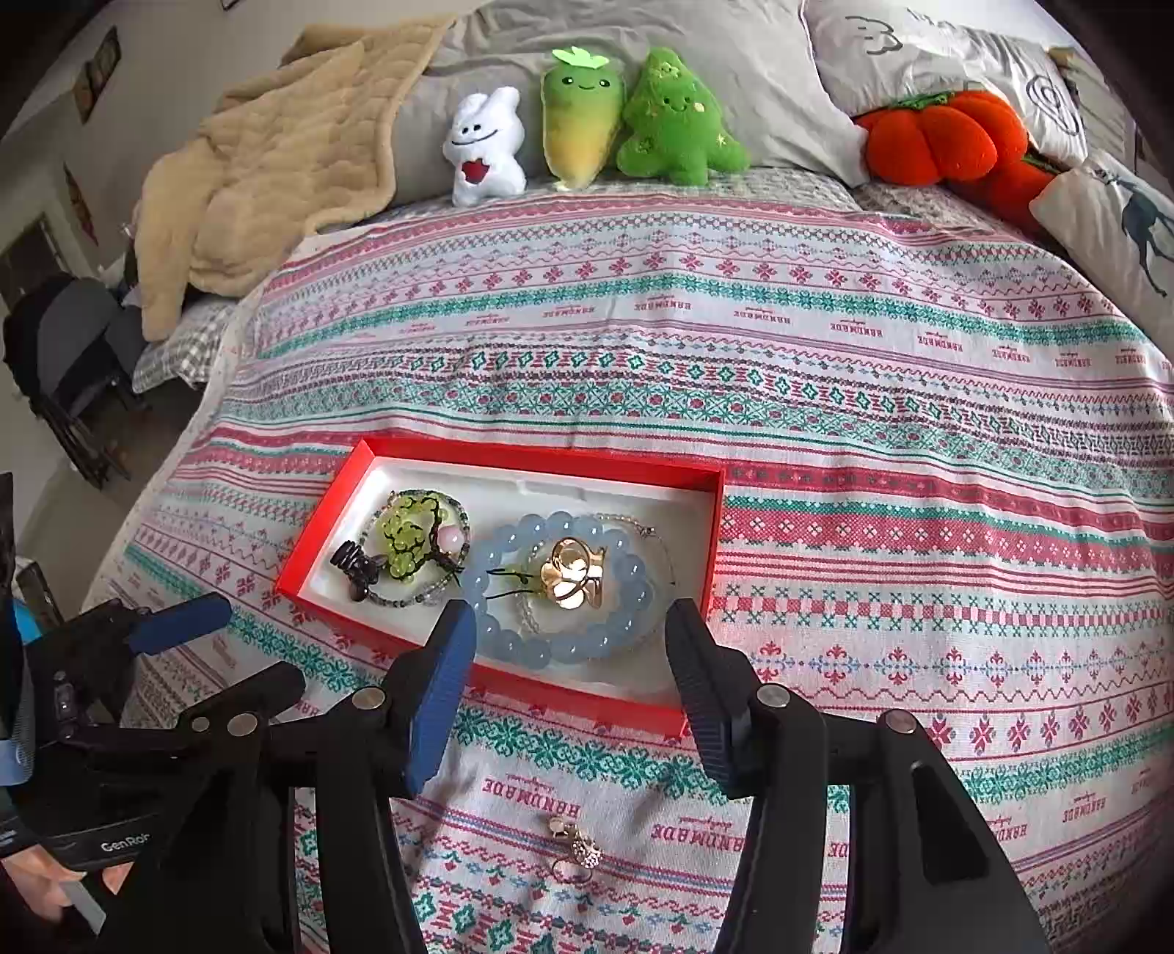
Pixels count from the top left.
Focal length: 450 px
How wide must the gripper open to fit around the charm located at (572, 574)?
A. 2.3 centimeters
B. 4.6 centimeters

A

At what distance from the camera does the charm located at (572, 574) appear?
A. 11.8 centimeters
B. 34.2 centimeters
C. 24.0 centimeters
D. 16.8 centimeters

D

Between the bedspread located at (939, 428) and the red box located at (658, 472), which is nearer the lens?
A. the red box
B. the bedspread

A

